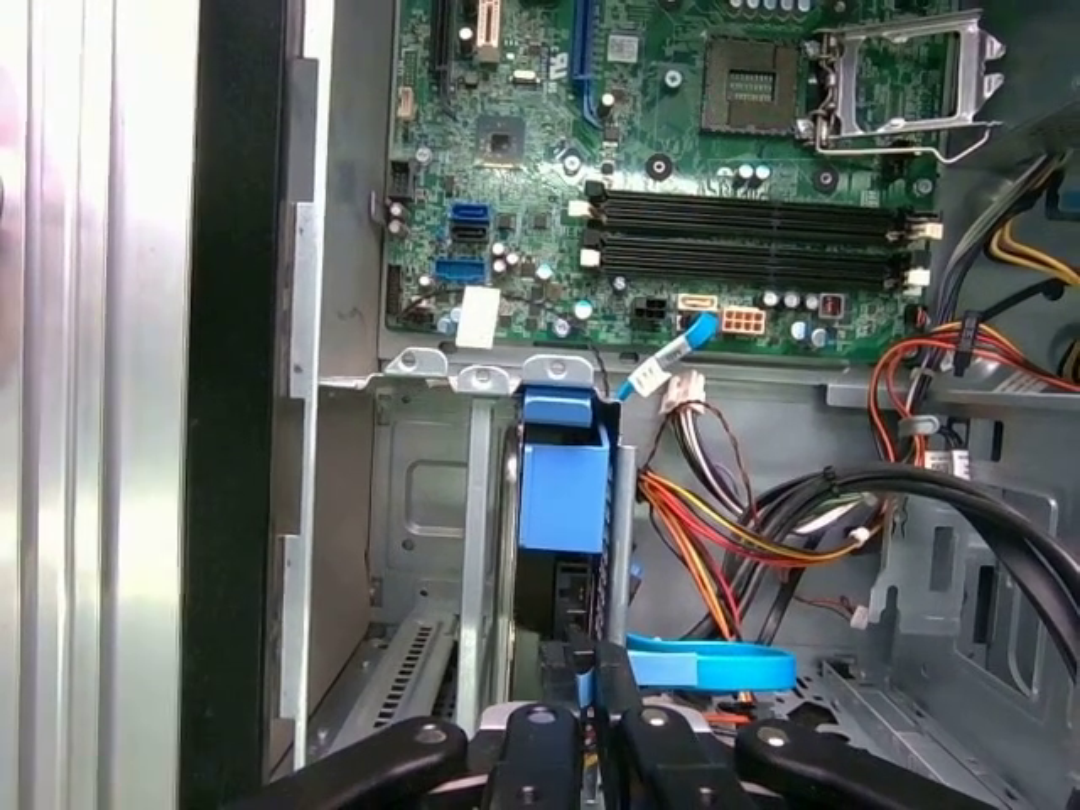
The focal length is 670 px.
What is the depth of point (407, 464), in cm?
32.0
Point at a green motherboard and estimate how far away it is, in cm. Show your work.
Location: (647, 113)
Edges: (390, 156), (936, 182)
Apparent size = sqrt((936 - 390)**2 + (182 - 156)**2) = 547 px
True size ~ 24.5 cm
Depth = focal length * true size / apparent size = 670 * 24.5 / 547 = 30.0 cm
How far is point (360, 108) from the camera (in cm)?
26.0
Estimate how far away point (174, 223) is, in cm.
31.6
